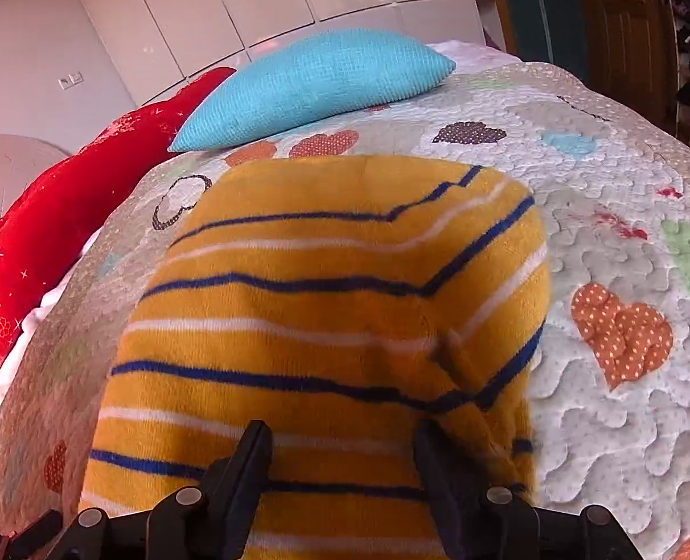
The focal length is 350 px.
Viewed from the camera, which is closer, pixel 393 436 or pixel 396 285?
pixel 393 436

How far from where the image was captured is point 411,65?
0.403 m

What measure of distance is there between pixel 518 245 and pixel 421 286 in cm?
4.8

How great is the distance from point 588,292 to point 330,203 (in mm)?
141

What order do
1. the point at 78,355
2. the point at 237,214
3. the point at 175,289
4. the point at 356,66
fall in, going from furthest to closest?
the point at 356,66
the point at 78,355
the point at 237,214
the point at 175,289

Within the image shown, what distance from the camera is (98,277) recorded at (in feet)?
1.298

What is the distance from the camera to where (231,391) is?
0.111 meters

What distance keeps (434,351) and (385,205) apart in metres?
0.081

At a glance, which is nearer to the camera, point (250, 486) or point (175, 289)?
point (250, 486)

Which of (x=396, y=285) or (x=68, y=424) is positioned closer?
(x=396, y=285)

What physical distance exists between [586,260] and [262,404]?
7.22 inches

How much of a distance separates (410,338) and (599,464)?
0.093 meters

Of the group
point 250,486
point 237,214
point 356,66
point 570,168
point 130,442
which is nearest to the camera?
point 250,486

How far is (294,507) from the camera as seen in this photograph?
84 millimetres

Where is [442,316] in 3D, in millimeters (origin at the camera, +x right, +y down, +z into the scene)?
(33, 12, 115)

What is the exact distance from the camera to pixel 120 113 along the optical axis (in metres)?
1.734

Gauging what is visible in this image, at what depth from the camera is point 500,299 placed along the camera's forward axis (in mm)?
116

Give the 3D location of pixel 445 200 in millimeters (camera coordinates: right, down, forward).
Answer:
(47, -39, 158)

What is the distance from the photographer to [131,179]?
636mm

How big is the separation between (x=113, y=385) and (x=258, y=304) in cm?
8.0

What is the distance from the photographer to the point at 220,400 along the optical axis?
0.110m

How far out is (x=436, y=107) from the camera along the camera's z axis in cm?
41.8

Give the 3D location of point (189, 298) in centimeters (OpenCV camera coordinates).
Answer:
(-6.6, 0.6, 13.9)
